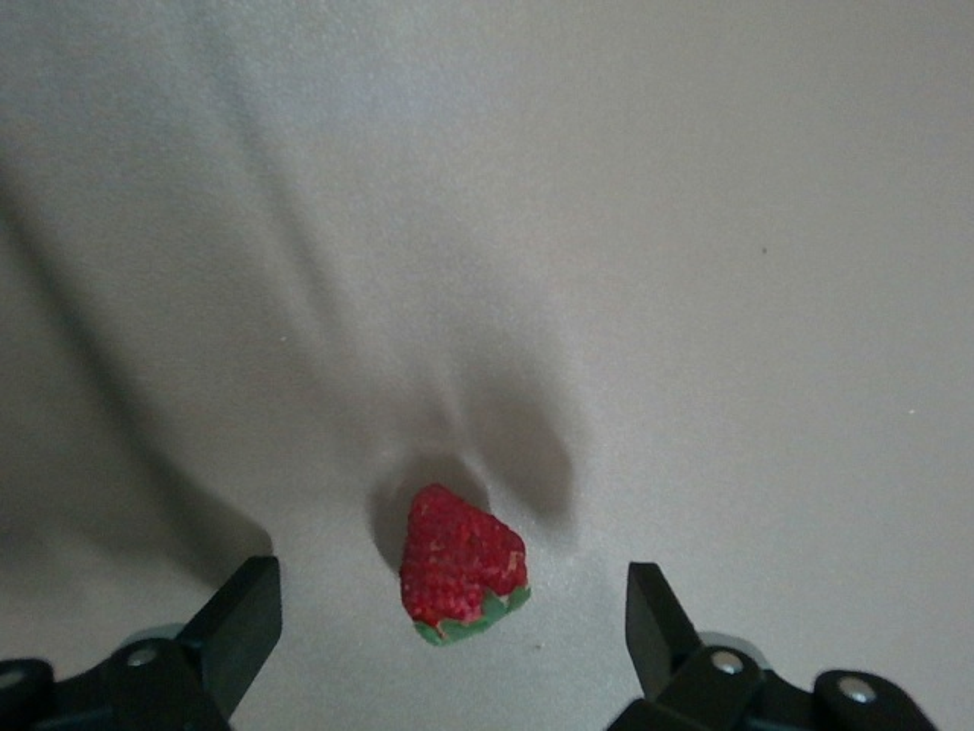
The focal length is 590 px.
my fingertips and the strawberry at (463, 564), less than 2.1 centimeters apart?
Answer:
No
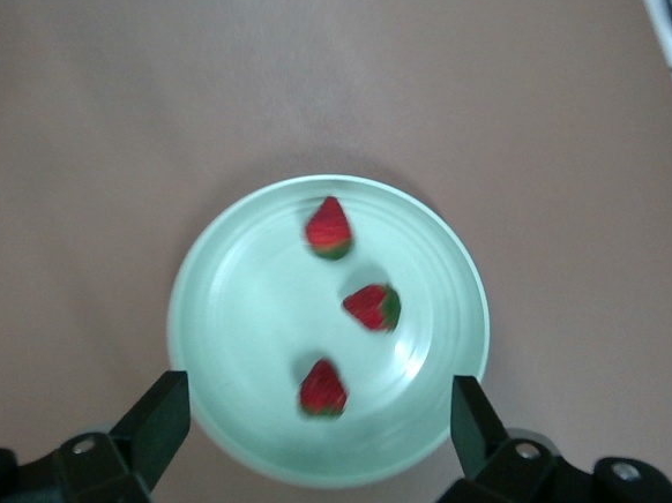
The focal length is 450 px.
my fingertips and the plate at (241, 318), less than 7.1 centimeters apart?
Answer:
No
